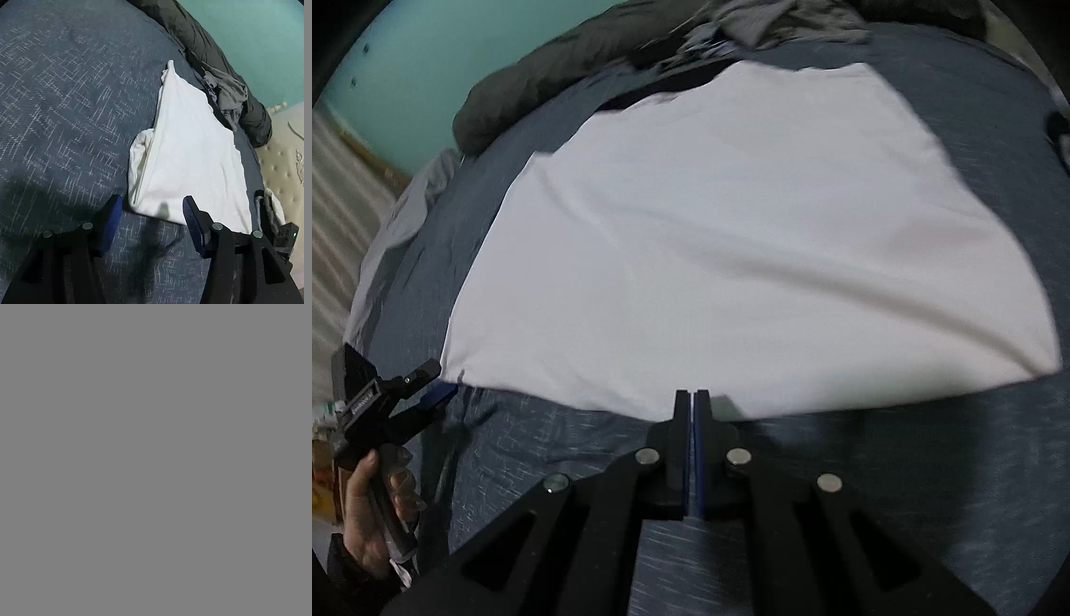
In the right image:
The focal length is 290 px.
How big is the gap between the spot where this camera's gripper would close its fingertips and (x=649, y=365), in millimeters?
31

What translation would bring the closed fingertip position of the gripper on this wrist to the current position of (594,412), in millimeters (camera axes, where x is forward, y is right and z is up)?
(24, -55, -11)

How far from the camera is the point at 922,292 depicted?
0.10 metres

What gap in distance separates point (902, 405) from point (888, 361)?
21 mm

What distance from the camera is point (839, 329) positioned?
0.11 metres

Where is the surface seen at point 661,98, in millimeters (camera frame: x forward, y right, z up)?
(271, -37, 276)

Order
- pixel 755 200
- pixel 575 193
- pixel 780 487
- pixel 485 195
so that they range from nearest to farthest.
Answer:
pixel 780 487
pixel 755 200
pixel 575 193
pixel 485 195

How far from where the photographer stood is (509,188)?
332 mm

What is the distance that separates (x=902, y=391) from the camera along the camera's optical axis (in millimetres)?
95

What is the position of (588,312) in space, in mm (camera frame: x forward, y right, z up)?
(169, -62, 10)

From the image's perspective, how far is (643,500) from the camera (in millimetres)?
68

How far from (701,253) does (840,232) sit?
0.246 ft

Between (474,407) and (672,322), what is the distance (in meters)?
0.20

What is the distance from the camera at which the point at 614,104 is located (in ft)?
0.99

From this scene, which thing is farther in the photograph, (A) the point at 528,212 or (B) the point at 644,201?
(A) the point at 528,212

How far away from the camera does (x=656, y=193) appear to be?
19.4 centimetres

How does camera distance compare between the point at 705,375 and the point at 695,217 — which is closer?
the point at 705,375

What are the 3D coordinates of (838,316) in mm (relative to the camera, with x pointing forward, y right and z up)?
(114, 63, 5)

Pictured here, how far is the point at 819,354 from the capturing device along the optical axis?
112mm

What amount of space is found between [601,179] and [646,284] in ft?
0.48

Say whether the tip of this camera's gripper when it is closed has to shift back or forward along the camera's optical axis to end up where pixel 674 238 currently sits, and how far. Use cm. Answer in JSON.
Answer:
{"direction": "forward", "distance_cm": 3.9}

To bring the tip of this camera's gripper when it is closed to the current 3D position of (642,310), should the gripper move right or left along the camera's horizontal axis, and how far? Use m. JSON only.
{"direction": "left", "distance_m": 0.027}

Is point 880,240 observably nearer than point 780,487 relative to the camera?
No

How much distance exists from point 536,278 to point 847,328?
0.702 ft

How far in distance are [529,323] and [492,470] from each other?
0.12 metres

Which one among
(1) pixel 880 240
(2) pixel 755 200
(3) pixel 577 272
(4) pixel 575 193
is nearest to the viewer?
(1) pixel 880 240

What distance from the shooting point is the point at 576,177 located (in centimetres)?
25.9
